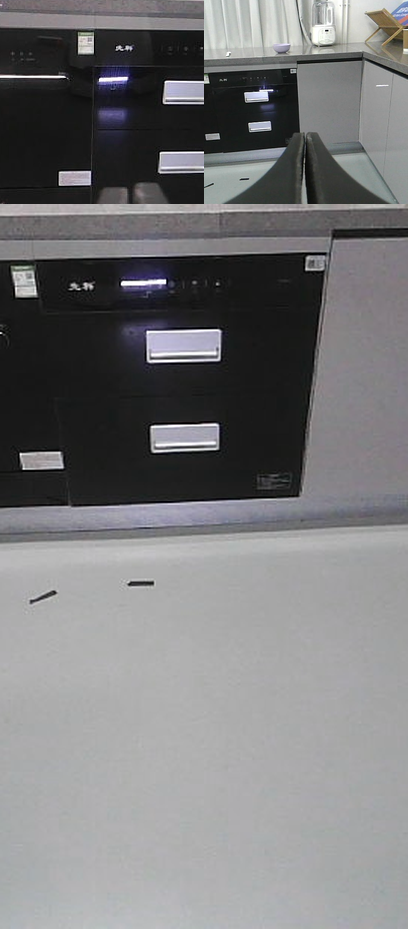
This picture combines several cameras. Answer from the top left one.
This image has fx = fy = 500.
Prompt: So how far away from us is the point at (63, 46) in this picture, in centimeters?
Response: Its depth is about 143.0 centimeters.

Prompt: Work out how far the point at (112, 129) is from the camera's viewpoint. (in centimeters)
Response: Maybe 153.1 centimeters.

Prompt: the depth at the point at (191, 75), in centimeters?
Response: Approximately 148.5 centimeters.

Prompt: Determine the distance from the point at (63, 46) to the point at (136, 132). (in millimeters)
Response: I get 350 millimeters.

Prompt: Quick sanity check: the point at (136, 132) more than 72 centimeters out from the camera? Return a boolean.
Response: True

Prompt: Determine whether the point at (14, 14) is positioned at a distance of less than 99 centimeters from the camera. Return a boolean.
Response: False

